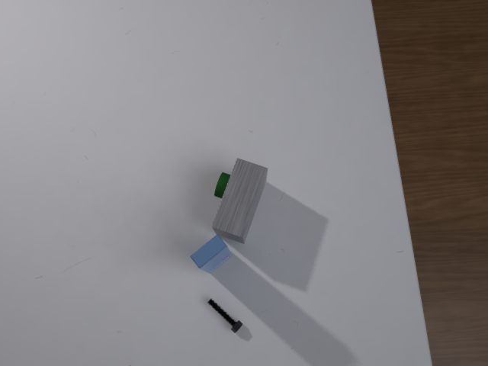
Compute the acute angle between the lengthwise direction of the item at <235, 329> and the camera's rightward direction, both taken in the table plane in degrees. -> 42
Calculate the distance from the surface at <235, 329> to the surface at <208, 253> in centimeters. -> 9.9
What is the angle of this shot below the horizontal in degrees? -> 75
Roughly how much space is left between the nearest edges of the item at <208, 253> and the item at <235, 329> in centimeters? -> 2.2
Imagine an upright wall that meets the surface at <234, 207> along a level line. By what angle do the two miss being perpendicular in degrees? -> 0
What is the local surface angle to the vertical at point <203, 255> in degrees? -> 90
